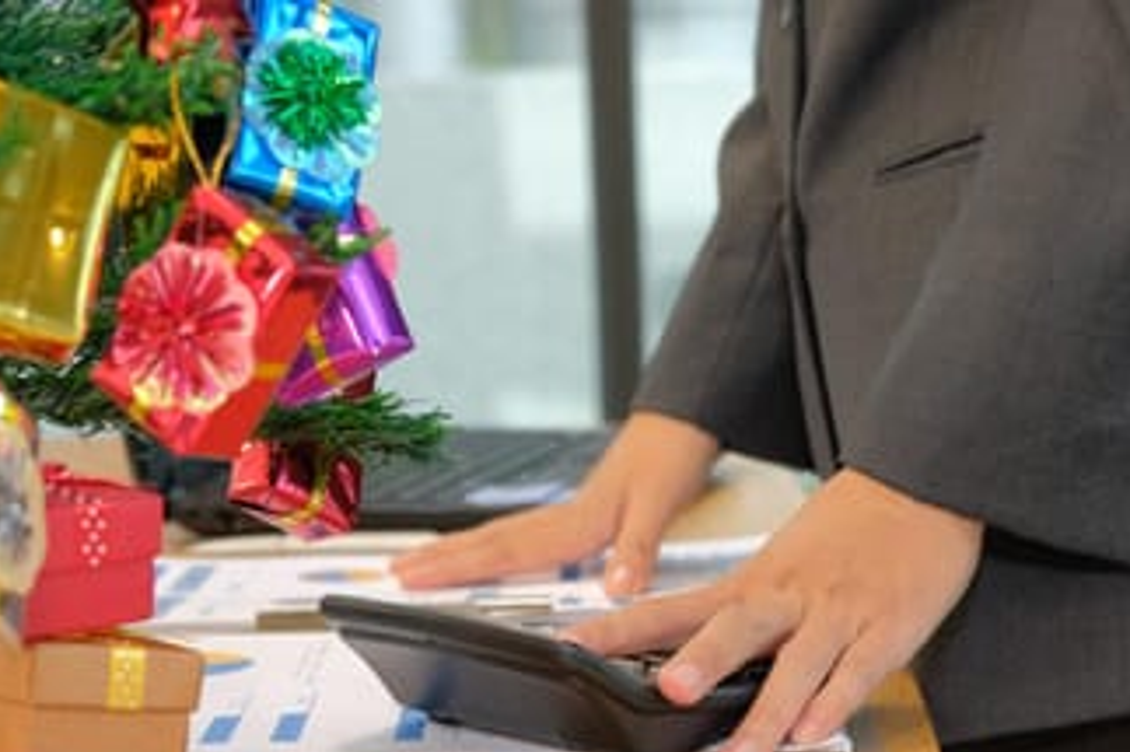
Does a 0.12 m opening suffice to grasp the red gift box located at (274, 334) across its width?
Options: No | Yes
Yes
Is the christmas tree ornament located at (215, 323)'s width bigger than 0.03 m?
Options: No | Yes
Yes
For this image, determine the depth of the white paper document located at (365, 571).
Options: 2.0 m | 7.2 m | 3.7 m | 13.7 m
2.0 m
